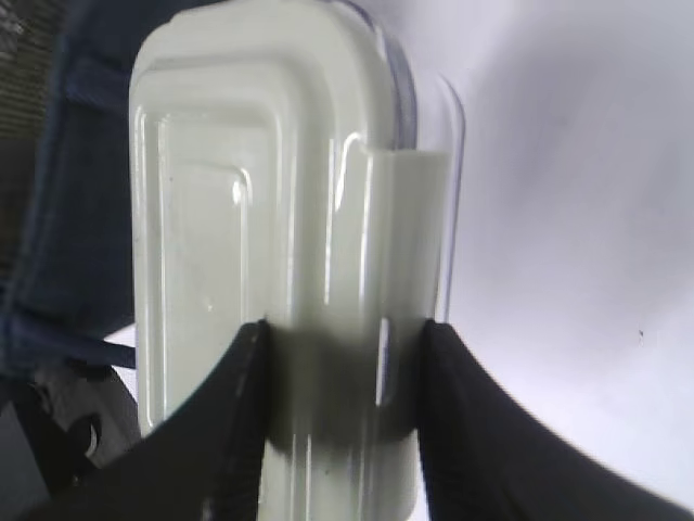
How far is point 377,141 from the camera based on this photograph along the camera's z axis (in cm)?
8.9

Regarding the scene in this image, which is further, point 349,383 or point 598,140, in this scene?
point 598,140

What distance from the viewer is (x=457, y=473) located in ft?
0.267

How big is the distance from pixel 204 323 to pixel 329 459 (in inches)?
1.89

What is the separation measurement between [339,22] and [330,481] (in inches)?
3.48

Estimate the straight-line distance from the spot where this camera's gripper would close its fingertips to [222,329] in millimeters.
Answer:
31

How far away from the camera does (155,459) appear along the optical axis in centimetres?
6.9

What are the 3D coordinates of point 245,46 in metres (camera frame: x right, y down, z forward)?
(-0.021, -0.039, 0.107)

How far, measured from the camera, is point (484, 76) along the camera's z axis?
0.283 metres

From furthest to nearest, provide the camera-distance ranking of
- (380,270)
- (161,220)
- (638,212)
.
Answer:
(638,212), (161,220), (380,270)

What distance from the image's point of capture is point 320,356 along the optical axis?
10.2cm

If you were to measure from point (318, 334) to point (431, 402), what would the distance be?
24 mm

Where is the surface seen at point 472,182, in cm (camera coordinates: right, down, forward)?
(6.5, -3.1, 28.4)

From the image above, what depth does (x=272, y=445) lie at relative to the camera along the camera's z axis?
0.116 meters

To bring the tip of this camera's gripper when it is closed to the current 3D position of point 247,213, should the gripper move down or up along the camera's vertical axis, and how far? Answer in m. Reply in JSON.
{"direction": "up", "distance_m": 0.031}

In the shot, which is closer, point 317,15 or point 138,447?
point 138,447

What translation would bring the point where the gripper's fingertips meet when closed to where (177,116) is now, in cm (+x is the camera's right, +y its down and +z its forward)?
(-4.0, -5.5, 0.8)

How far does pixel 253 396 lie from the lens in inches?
3.56

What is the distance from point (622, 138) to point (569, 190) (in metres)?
0.032

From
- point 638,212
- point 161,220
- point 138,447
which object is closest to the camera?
point 138,447

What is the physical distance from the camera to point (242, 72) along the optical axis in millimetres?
107

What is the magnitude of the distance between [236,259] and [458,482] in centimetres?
6.6

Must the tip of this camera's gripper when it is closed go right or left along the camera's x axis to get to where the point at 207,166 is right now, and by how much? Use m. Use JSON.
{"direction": "left", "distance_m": 0.032}

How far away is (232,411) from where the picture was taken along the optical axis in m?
0.080

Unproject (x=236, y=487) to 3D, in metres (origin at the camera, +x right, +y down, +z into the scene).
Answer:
(-0.016, 0.035, 0.076)

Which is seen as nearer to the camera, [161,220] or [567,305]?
[161,220]
